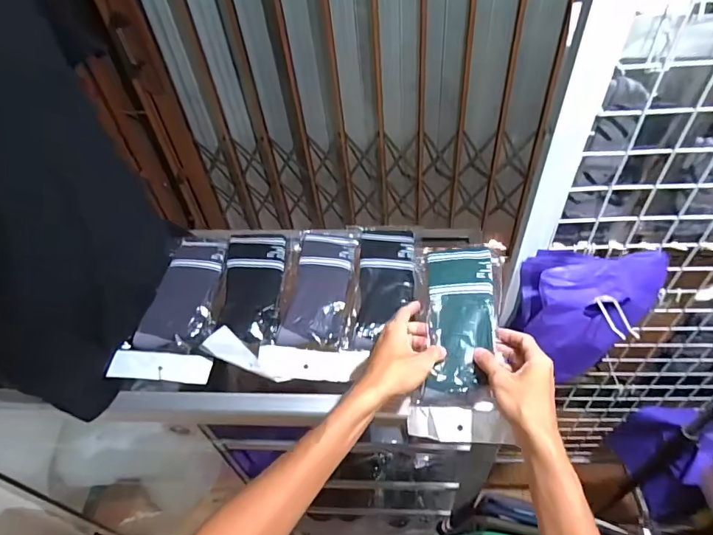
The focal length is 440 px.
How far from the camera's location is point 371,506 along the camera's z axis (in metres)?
1.21

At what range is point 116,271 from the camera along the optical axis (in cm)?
66.4

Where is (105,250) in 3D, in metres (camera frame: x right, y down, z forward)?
(-0.354, -0.022, 0.645)

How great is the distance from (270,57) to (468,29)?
69.8 cm

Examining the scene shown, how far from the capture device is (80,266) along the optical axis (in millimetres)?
620

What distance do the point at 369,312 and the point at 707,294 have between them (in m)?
0.56

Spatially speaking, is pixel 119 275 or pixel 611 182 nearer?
pixel 611 182

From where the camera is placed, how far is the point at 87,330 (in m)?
0.61

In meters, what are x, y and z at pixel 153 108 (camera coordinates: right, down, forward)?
(-0.765, -0.597, 1.742)

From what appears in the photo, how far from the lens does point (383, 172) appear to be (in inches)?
75.54

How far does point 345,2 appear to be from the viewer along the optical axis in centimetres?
148.8

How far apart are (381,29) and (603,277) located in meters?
1.24

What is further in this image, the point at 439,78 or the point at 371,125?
the point at 371,125

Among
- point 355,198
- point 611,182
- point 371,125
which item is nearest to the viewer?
point 611,182

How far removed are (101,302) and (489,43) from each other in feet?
4.87

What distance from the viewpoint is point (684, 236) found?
2.089 ft

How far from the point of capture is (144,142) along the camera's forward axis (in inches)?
74.09

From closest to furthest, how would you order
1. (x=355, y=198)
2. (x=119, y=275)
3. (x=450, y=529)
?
1. (x=119, y=275)
2. (x=450, y=529)
3. (x=355, y=198)

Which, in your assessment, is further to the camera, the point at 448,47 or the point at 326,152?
the point at 326,152

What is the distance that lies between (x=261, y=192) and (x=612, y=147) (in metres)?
1.72

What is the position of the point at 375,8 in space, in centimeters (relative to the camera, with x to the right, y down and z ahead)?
(6.6, -82.1, 144.0)

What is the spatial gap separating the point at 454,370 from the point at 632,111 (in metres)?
0.35

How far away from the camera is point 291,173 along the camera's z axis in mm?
1983
